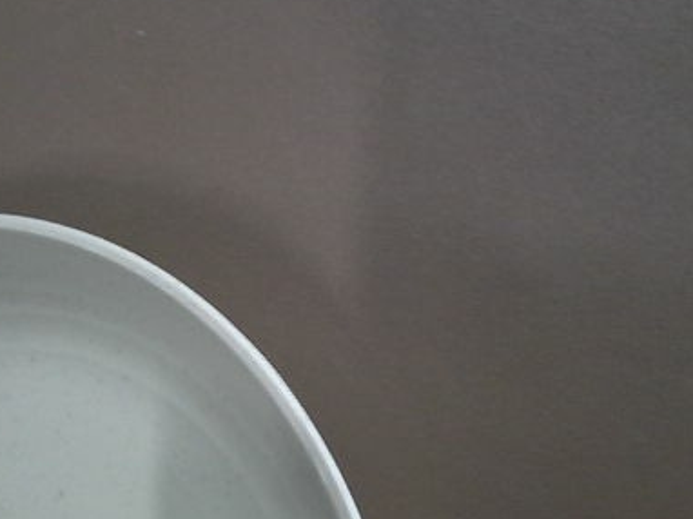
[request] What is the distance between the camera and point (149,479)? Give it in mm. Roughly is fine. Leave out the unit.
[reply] 188
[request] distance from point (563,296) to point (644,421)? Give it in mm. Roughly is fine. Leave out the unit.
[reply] 32
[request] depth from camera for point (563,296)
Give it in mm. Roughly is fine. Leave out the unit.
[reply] 189
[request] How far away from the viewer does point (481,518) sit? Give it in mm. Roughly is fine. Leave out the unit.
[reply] 186
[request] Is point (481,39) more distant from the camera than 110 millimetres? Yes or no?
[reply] yes
